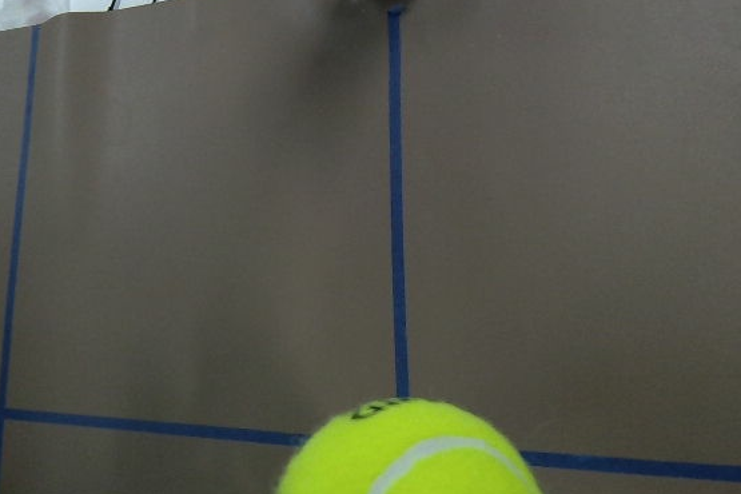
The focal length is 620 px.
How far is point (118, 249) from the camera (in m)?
0.577
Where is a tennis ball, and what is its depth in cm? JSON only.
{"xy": [390, 461], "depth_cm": 12.8}
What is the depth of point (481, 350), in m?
0.454
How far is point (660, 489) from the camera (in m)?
0.403
